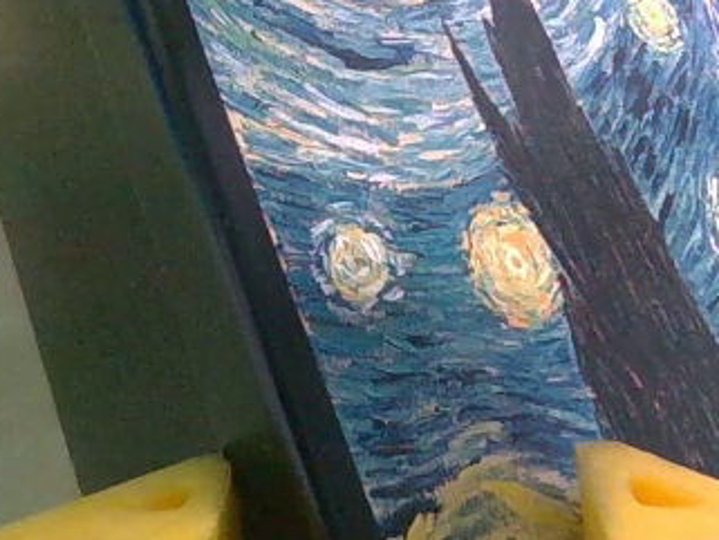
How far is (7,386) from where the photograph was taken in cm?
15.1

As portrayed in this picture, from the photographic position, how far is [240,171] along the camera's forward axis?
0.089 m

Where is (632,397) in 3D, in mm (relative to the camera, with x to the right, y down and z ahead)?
(32, 15, 103)

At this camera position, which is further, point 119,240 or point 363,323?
point 119,240

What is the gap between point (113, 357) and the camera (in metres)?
0.121

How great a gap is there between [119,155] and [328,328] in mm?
35

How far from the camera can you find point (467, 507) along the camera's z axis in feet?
0.293

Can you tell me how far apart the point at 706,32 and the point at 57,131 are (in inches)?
3.94

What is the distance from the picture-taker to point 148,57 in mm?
92

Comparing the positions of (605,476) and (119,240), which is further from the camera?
(119,240)

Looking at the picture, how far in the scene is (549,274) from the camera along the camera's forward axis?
0.338ft

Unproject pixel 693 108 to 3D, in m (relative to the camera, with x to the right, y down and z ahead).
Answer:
(0.049, -0.024, 0.126)

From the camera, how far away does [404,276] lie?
0.094 m

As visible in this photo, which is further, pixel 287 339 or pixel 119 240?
pixel 119 240

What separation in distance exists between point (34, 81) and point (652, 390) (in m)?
0.093

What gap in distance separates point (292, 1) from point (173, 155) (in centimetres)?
2.3

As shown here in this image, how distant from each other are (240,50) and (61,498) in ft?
0.296

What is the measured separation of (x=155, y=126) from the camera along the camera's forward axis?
0.306ft

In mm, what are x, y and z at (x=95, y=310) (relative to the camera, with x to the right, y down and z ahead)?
(-36, 5, 124)

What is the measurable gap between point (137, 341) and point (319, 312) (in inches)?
1.34

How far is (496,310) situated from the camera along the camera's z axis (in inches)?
3.86
